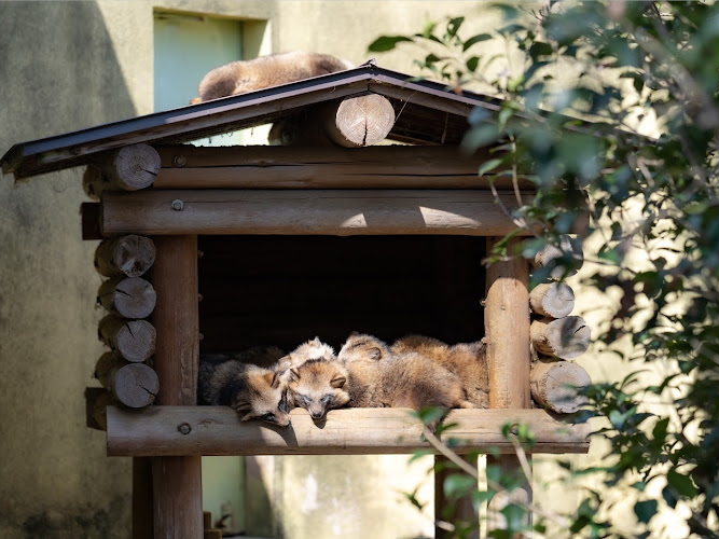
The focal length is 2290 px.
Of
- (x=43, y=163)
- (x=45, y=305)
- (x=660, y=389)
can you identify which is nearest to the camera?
(x=660, y=389)

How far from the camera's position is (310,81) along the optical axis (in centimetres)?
936

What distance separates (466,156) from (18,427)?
211 inches

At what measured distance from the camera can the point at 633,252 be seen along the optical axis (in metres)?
17.0

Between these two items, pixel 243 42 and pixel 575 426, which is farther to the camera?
pixel 243 42

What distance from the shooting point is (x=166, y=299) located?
9.82m

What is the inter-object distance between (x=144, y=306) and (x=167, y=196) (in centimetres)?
48

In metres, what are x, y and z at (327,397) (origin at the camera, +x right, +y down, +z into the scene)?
(-0.14, 0.55, 9.87)

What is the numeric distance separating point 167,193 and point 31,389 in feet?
17.4

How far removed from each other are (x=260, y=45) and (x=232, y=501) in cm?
325

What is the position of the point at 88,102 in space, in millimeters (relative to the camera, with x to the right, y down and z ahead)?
(-1785, -1099, 15093)

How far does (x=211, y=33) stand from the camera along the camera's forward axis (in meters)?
16.3

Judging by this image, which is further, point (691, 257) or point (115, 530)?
point (115, 530)

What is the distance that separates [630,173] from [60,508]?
31.8 feet

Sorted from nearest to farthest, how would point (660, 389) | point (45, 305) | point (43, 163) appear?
point (660, 389)
point (43, 163)
point (45, 305)

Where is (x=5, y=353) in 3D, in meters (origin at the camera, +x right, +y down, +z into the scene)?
(-2.26, 0.53, 14.64)

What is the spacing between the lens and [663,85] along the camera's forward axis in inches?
236

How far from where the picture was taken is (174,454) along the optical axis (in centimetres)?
970

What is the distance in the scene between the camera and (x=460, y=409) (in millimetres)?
10131

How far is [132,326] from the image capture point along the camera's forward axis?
956 centimetres

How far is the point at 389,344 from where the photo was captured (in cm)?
1229

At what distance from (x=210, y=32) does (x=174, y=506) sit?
6930 millimetres

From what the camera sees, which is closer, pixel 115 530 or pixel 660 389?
pixel 660 389
